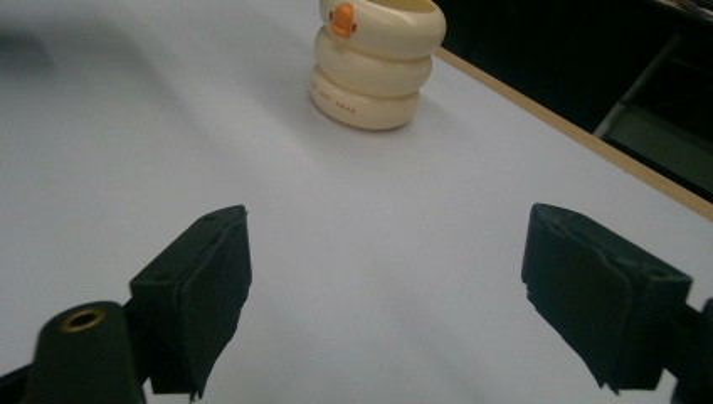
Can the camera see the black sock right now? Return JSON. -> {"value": false}
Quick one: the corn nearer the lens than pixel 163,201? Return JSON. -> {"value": null}
Pixel 180,174 closer than pixel 222,59? Return JSON. -> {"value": true}
closest to cam between the cup and pixel 155,160? Return JSON. -> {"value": "pixel 155,160"}
